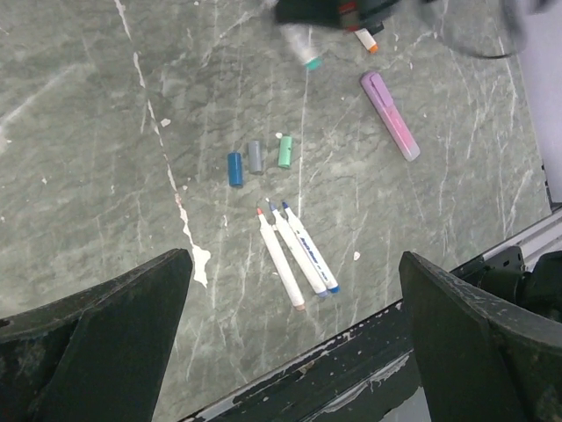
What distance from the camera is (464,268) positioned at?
50.7 centimetres

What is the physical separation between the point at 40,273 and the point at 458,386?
1.010ft

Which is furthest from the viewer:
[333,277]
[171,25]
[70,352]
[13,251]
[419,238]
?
[419,238]

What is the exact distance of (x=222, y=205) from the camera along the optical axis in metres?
0.365

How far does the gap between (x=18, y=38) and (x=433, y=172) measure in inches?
17.87

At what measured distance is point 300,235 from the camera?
0.393 metres

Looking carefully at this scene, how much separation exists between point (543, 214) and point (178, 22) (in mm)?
623

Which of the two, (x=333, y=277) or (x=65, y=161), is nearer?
(x=65, y=161)

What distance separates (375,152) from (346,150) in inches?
1.71

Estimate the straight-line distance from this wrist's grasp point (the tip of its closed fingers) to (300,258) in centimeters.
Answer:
24.3

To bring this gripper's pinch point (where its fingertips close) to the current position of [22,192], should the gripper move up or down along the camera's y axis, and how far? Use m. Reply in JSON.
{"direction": "up", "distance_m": 0.032}

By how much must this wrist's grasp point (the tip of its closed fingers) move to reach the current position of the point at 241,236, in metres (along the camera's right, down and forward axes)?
(-0.043, 0.007, 0.221)

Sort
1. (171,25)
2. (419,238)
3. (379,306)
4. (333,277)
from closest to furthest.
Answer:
(171,25)
(333,277)
(379,306)
(419,238)

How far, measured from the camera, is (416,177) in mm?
480

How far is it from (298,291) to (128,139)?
211 mm

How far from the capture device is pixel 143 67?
1.121ft

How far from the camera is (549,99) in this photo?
0.631 metres

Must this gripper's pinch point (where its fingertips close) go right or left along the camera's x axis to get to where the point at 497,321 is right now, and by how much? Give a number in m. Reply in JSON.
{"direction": "right", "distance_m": 0.040}

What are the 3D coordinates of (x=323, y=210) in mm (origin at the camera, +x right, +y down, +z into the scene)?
(47, 0, 414)

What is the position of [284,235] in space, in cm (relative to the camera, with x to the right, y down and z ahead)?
(0.4, 2.5, 38.7)

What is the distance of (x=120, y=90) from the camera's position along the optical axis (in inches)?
13.09

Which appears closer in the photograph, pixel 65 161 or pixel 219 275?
pixel 65 161

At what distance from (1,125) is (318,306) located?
1.037 ft

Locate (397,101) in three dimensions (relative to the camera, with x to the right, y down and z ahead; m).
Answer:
(0.149, -0.139, 0.473)

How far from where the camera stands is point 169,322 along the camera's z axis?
0.133 metres

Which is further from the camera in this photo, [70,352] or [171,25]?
[171,25]

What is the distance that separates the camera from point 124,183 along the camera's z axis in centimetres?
32.9
